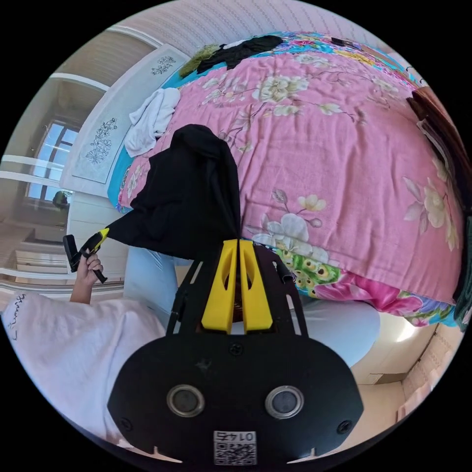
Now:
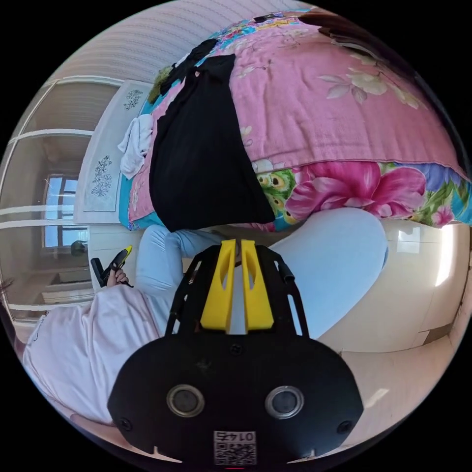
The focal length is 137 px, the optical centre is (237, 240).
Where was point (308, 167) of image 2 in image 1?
[355, 276]
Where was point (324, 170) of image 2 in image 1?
[365, 285]
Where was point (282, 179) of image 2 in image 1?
[328, 273]
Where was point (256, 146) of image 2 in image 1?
[323, 233]
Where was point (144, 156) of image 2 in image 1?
[156, 138]
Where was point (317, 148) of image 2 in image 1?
[373, 268]
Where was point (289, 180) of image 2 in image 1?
[333, 276]
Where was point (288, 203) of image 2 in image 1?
[319, 287]
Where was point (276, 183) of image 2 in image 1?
[320, 272]
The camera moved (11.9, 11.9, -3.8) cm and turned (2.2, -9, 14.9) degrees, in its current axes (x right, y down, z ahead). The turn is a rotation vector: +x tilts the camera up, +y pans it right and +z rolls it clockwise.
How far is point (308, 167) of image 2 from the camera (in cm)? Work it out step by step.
Match in image 1: (355, 276)
Lens distortion: too large to triangulate
Estimated depth ≈ 17.3 cm
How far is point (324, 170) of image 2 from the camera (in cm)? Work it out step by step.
Match in image 1: (365, 285)
Lens distortion: too large to triangulate
Estimated depth ≈ 15.9 cm
